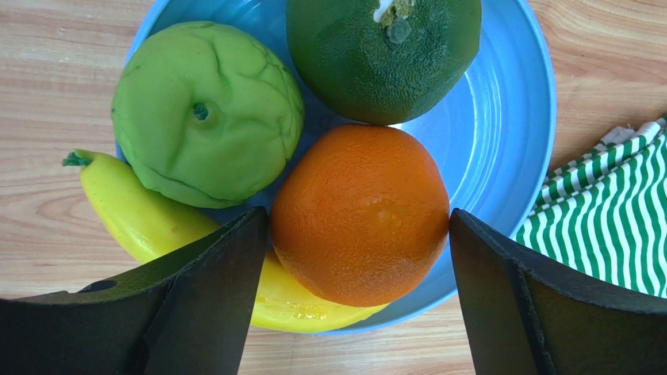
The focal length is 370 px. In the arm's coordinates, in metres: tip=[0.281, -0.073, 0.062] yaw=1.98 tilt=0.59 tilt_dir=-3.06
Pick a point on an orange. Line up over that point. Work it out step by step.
Orange: at (360, 206)
Where the gripper would land: (358, 218)
Offset right in the image: about -0.003 m
Offset up in the image: about 0.016 m
Image right, in the arm's axes = (cos(yaw), sin(yaw)) = (cos(1.98), sin(1.98)) = (-0.398, 0.917)
Image up, in the arm's axes = (-sin(yaw), cos(yaw)) = (-0.917, -0.398)
Move = offset right * image right + offset up * image up = -0.003 * (-0.398, 0.917) + 0.016 * (-0.917, -0.398) = (-0.013, -0.009) m
Target = tip + move = (0.281, -0.073) + (-0.013, -0.009) = (0.268, -0.082) m
Length of the move = sqrt((-0.013)^2 + (-0.009)^2) = 0.016 m
Lined up to begin with (within 0.02 m)? 0.016 < 0.02, so yes
